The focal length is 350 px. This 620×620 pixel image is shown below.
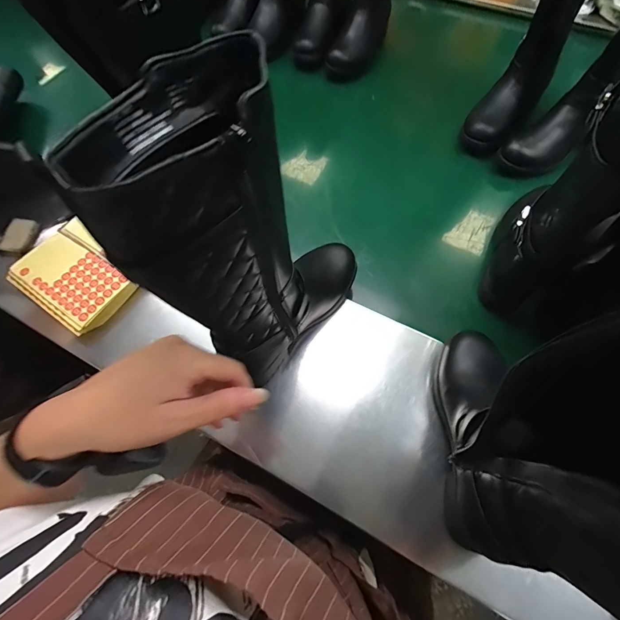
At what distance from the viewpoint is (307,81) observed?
80.6cm

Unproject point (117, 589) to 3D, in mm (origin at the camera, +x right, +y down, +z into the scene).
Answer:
(-100, 144, 180)

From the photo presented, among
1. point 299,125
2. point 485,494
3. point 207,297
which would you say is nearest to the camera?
point 207,297

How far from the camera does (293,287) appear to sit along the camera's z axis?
0.380 m

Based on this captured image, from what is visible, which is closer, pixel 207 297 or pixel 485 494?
pixel 207 297

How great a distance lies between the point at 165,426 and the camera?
0.747 feet

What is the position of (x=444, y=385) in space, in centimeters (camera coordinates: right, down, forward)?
(15.4, 8.7, 39.7)

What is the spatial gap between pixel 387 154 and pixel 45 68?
112.8 cm

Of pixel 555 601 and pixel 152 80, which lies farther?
pixel 555 601

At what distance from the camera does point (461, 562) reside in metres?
0.378

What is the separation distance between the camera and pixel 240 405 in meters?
0.248

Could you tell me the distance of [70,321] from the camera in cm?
46.8

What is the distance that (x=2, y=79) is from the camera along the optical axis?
2.209 feet

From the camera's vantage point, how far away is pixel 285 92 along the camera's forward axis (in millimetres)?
847

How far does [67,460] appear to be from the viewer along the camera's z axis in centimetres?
24.6

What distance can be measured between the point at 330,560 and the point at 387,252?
1.359 feet

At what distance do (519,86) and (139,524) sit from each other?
0.793 meters

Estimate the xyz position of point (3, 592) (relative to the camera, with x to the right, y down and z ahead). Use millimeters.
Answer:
(-148, 136, 169)

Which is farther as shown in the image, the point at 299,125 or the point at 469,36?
the point at 469,36

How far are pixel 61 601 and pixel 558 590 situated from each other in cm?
41.7

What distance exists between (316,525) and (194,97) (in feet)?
1.356

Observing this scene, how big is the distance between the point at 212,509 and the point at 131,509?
0.050 m

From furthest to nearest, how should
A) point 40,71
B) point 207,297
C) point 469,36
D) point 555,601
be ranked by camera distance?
1. point 40,71
2. point 469,36
3. point 555,601
4. point 207,297
